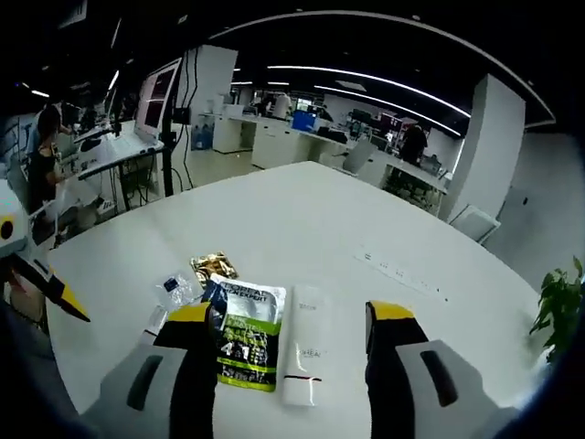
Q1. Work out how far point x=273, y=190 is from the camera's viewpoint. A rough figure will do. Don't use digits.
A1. Sixty centimetres.

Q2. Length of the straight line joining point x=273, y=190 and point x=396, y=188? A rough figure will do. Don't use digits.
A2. Three hundred forty-one centimetres.

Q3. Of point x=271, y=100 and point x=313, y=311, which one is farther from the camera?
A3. Point x=271, y=100.

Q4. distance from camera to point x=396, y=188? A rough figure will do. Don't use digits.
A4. Three hundred twenty-six centimetres.

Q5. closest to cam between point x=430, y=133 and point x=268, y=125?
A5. Point x=268, y=125.

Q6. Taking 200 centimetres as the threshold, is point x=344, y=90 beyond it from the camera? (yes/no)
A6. Yes.

